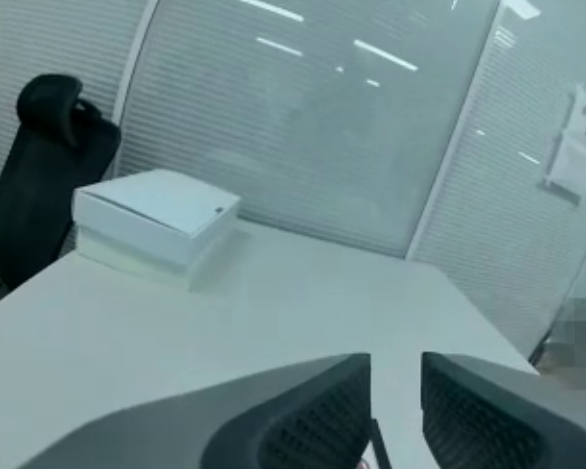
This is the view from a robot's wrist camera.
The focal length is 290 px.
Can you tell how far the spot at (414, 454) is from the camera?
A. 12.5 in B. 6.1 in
A

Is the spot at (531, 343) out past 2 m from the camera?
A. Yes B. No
B

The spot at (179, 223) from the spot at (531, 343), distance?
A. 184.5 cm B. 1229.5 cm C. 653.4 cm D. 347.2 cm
A

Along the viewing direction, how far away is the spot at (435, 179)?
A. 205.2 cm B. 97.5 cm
B

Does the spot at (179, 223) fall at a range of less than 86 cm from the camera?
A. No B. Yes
B

